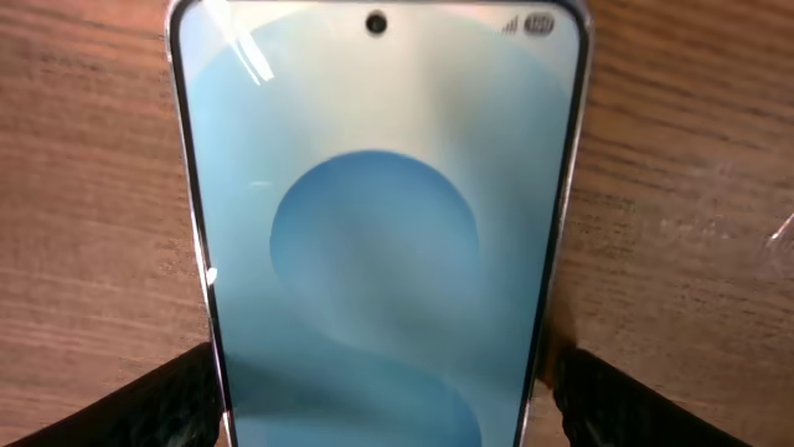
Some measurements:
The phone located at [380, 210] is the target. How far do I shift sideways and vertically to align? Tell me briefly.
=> The offset is 0.2 cm left and 4.1 cm up.
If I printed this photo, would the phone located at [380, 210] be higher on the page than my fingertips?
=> Yes.
